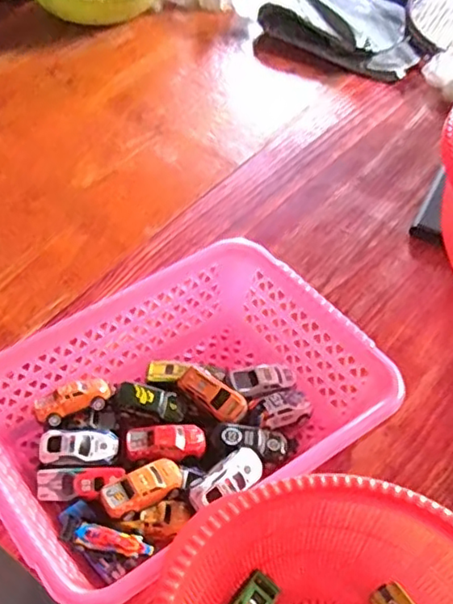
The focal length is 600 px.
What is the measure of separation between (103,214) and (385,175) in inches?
13.31

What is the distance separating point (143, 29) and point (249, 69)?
18.8 cm

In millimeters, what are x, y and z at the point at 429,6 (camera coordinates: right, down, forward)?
(287, -415, 995)

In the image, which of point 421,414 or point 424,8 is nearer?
point 421,414

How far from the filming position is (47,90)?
2.761ft

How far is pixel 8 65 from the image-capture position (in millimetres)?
893

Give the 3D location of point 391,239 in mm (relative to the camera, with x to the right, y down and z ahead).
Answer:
(176, -62, 697)

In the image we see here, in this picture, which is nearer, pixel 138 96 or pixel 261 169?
pixel 261 169

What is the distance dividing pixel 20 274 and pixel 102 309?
0.555 feet

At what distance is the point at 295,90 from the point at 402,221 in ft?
0.931

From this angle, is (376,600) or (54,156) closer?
(376,600)

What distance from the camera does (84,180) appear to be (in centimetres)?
73.0

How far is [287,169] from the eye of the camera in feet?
2.521

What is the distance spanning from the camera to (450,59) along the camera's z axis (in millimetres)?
888

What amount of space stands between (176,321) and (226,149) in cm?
30.8

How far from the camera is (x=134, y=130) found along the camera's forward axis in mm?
800

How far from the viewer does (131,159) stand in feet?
2.500

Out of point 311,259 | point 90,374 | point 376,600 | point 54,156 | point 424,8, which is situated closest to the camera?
point 376,600

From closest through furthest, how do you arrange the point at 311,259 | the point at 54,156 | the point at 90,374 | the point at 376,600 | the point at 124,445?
the point at 376,600
the point at 124,445
the point at 90,374
the point at 311,259
the point at 54,156

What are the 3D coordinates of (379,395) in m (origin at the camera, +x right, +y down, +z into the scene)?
(0.117, 0.075, 0.472)

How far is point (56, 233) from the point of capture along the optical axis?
0.664 m

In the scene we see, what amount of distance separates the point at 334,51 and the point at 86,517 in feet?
2.495

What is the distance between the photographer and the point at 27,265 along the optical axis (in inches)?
24.87
